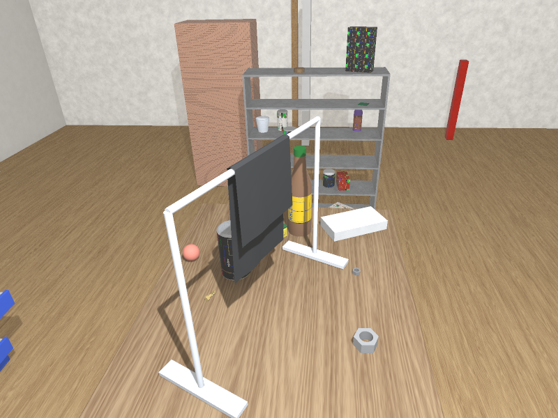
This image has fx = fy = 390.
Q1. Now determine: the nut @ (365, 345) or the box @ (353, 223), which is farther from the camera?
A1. the box

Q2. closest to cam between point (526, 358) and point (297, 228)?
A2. point (297, 228)

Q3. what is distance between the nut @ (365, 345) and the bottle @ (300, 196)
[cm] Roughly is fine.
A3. 40 centimetres

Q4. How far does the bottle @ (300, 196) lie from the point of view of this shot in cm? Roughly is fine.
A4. 96 centimetres

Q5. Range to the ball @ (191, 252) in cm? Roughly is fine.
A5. 91 centimetres

